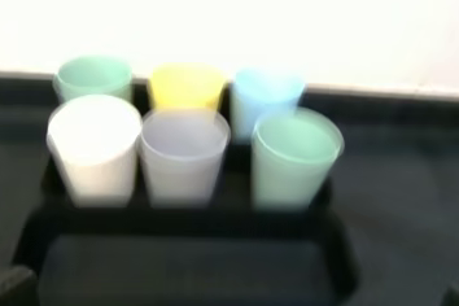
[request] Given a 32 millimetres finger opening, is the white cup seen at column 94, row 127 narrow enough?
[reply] no
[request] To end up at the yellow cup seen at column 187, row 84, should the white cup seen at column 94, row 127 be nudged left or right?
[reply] right
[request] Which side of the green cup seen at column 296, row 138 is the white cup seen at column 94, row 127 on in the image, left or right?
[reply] left
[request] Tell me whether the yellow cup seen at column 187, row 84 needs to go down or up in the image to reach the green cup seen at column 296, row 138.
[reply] down
